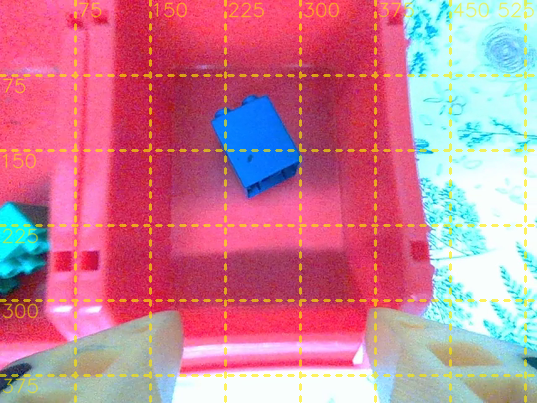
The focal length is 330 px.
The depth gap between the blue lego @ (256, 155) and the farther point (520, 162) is 41 mm.
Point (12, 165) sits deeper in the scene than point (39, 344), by 49 mm.
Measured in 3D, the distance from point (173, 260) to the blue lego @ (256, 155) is 76 mm.
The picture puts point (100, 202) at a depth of 111 mm.
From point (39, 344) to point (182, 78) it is 154 mm.
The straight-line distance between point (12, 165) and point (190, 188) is 103 mm.
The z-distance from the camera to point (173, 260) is 182 mm.
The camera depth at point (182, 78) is 197 mm.
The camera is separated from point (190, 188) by 189 mm.
